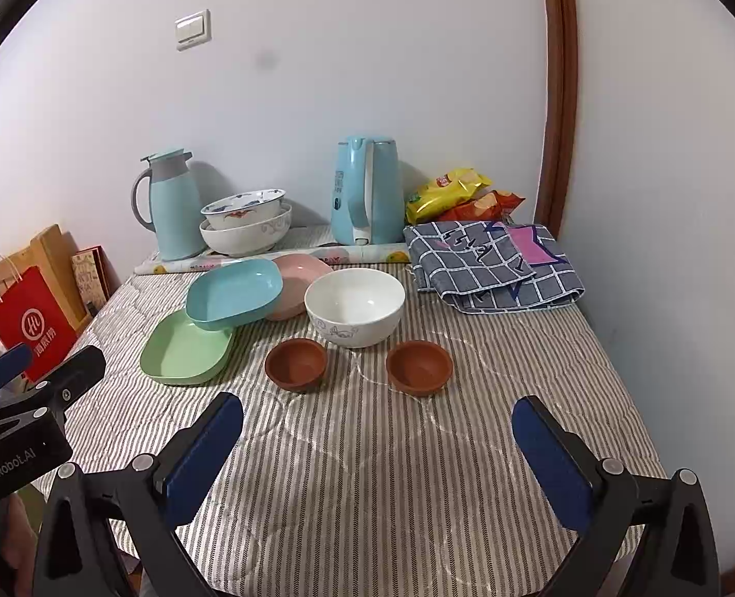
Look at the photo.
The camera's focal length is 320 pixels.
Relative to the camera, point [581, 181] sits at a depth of 0.541 m.
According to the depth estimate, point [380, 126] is 0.604 m from the camera.
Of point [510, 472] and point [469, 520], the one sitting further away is point [510, 472].
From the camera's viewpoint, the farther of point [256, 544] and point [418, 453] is point [418, 453].
